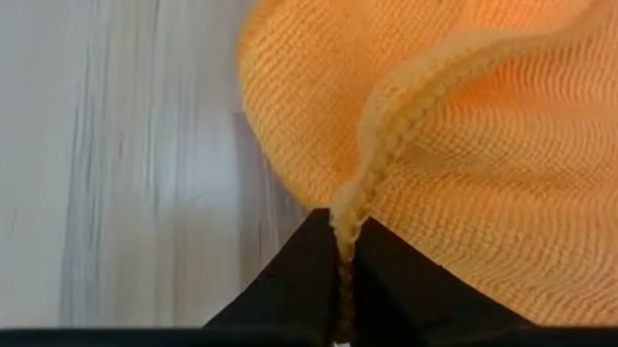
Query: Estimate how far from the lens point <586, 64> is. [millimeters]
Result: about 138 millimeters
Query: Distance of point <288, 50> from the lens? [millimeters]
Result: about 125 millimeters
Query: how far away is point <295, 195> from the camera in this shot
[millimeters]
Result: about 133 millimeters
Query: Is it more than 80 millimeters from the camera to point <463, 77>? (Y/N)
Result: Y
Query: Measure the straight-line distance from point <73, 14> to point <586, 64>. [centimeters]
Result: about 14.9 centimeters
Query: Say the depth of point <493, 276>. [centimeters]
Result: about 13.0 centimeters
